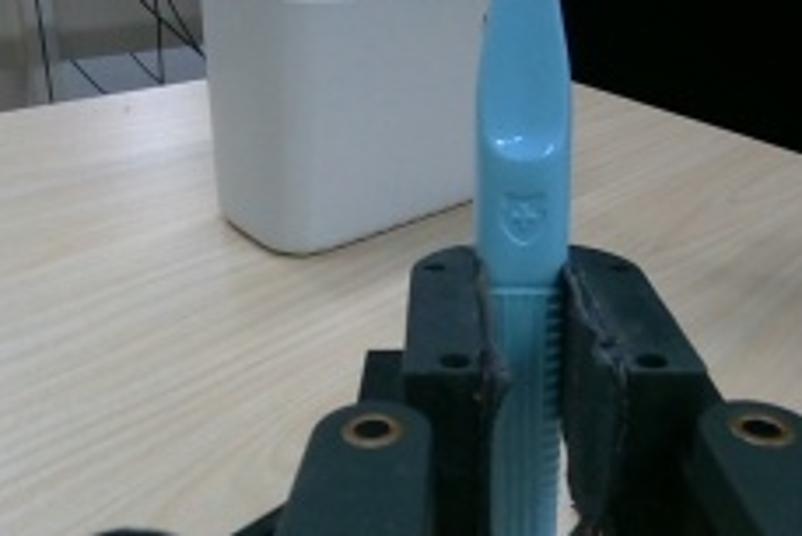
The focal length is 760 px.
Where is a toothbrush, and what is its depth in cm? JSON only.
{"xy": [523, 190], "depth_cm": 8.7}
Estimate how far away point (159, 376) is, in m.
0.254
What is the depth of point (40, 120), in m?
0.439
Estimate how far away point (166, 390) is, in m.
0.248
